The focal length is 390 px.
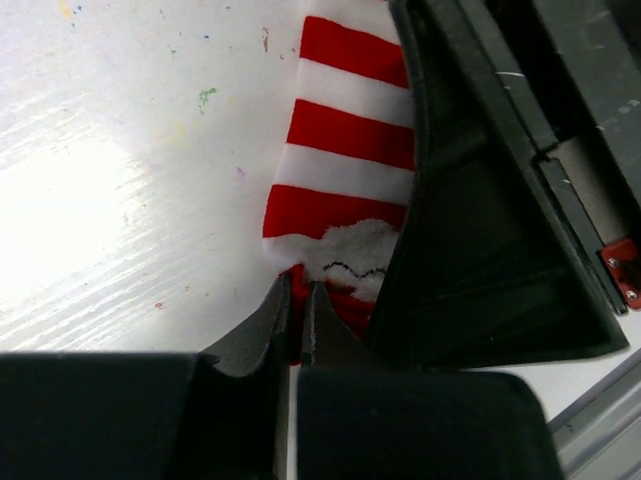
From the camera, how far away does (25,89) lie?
12.8 cm

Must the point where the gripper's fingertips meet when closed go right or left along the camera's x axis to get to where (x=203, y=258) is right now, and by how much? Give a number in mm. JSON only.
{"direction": "left", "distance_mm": 38}

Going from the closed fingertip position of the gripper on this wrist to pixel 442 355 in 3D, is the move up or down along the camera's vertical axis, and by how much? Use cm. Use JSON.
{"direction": "down", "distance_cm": 1.9}

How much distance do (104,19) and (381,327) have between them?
0.461 feet

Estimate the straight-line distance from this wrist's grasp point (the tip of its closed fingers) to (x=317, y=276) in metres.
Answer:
0.009

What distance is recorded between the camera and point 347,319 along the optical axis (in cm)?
14.9

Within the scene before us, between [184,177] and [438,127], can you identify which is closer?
[438,127]

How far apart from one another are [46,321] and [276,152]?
102 millimetres

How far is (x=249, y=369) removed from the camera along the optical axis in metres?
0.066

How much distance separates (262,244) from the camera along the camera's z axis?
15.4 centimetres

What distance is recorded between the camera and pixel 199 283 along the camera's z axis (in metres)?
0.149

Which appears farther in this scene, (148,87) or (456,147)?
(148,87)

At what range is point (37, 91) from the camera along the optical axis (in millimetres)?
129

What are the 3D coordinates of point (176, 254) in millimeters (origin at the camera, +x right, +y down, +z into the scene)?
(-53, 4, 146)

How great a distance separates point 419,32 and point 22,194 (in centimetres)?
13.4

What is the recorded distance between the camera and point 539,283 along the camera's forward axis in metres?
0.105

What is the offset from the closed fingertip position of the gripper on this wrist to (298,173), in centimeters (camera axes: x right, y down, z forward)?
(-0.2, -4.5, 0.4)

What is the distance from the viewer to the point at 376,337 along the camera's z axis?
0.134 meters

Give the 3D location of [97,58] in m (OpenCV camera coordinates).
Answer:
(-0.076, -0.063, 0.132)

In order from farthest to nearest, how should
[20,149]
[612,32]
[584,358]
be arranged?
[20,149]
[584,358]
[612,32]

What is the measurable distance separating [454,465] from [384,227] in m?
0.135

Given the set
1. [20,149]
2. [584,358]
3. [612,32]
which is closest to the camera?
[612,32]

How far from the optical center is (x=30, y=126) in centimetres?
12.9

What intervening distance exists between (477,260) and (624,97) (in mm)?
50

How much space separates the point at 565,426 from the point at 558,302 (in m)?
0.144

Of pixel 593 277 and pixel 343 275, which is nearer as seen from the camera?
pixel 593 277

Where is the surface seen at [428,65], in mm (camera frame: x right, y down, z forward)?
(27, -43, 95)
